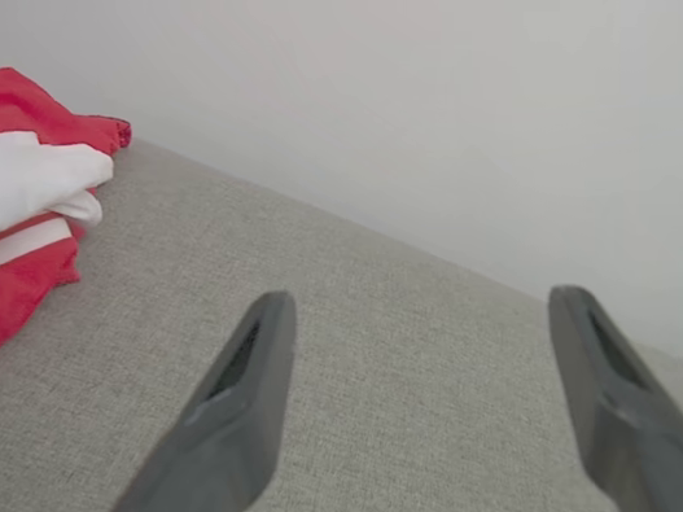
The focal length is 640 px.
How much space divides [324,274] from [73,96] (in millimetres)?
374

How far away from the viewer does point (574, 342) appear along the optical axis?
0.086 metres

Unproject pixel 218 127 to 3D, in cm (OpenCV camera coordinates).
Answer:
(-11.7, -12.4, 62.8)

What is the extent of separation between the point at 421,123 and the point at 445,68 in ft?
0.189

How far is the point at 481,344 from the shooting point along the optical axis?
38.4cm

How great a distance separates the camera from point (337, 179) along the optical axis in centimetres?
63.7

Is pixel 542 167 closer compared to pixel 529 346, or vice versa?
pixel 529 346

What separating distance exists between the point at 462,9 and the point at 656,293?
36.6 cm

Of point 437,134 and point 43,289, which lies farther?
point 437,134

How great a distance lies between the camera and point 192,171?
47.1 centimetres

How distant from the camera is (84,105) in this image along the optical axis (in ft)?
2.086

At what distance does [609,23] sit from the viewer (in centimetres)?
52.6

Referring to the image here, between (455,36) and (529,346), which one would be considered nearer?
(529,346)

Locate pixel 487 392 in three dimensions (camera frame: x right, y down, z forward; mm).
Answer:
(80, 74, 346)

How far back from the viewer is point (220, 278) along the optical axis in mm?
370

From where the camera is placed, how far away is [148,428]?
0.271 metres

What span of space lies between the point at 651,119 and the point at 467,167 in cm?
18.0

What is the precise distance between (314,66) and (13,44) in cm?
28.1

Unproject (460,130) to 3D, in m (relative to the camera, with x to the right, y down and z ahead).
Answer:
(0.113, -0.120, 0.594)

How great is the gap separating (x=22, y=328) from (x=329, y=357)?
139mm

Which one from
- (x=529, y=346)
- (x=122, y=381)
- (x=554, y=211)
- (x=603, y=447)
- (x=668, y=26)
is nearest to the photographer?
(x=603, y=447)

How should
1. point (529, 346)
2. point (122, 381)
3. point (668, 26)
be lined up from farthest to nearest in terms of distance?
point (668, 26), point (529, 346), point (122, 381)

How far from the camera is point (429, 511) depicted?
272mm
